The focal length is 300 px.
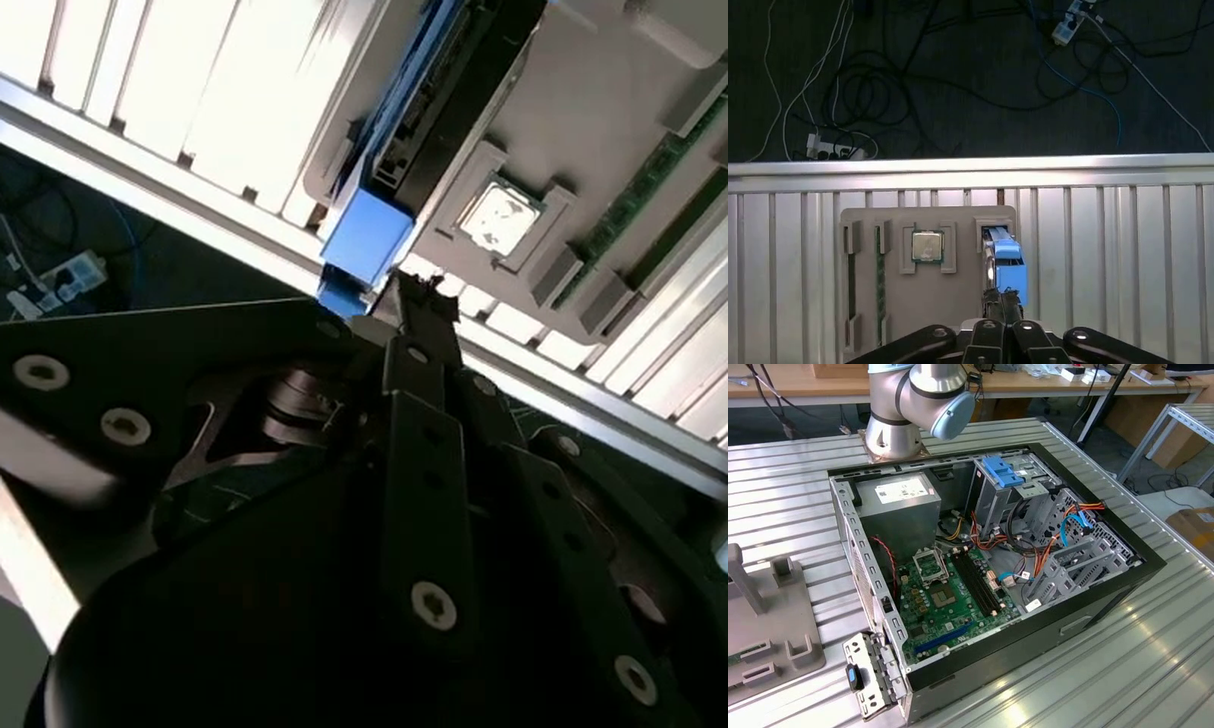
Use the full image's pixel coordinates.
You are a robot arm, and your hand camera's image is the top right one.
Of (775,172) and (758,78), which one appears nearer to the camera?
(775,172)

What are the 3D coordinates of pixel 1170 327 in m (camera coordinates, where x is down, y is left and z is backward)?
(0.168, -0.236, -0.351)

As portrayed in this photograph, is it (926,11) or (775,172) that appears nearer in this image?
(775,172)

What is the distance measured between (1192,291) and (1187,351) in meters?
0.071

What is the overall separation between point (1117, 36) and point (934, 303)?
1.240 meters

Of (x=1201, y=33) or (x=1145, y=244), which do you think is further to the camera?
(x=1201, y=33)

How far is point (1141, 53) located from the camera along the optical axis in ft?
3.780

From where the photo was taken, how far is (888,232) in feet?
1.125

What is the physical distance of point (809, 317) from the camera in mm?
358

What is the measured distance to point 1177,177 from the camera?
354mm

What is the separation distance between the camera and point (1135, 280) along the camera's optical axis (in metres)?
0.353

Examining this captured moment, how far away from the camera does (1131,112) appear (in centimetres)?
115.3

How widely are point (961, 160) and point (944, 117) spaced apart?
0.841 meters

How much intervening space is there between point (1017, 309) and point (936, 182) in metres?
0.237

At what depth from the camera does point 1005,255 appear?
19.8 cm

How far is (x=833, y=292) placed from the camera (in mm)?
358

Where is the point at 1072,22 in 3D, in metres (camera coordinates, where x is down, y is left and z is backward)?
(-0.619, -0.384, -1.126)
